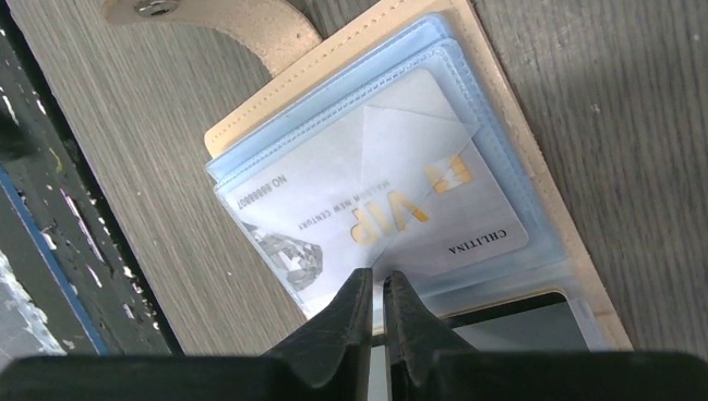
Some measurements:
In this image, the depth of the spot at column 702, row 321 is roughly 11cm.
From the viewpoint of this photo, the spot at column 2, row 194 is 26cm away.
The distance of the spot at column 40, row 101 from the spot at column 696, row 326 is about 26cm.
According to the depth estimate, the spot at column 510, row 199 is 12cm from the camera.
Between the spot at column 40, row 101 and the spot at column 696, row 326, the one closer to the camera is the spot at column 696, row 326.
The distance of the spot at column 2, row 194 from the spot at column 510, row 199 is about 26cm.
